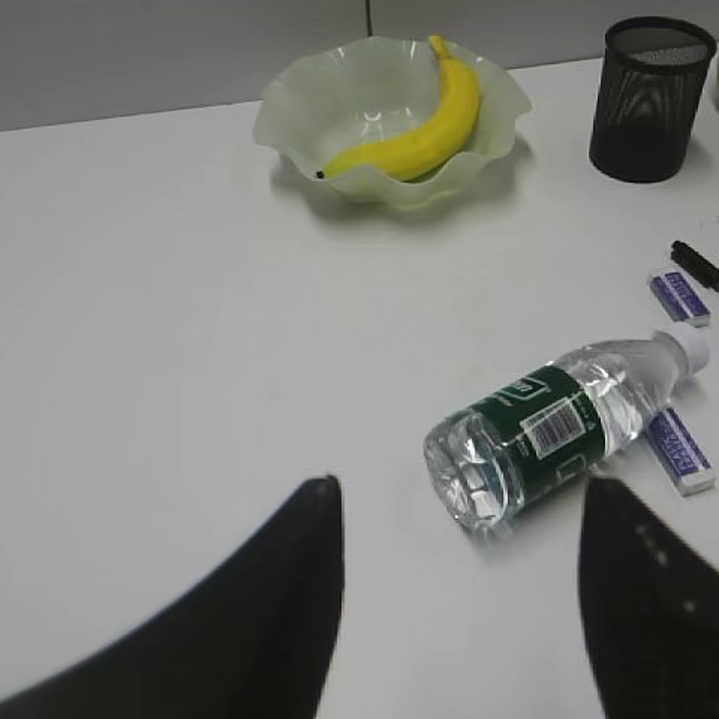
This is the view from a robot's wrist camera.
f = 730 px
### Give me the fingertip distance to the eraser located at (671, 288). Reply in plain English.
Estimated at 16.1 inches.

### Looking down from my wrist, is the black pen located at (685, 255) off to my left?
no

